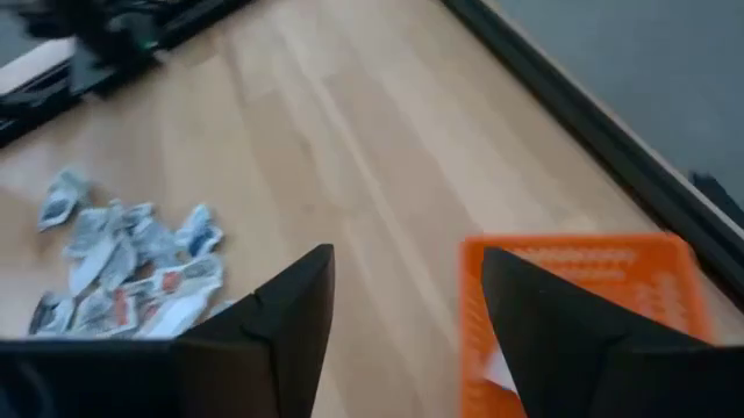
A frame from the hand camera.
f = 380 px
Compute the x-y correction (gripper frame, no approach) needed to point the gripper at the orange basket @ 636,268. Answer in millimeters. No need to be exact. right 140 millimeters, down 51 millimeters
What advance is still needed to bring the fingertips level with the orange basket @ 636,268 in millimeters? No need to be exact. about 92 millimeters
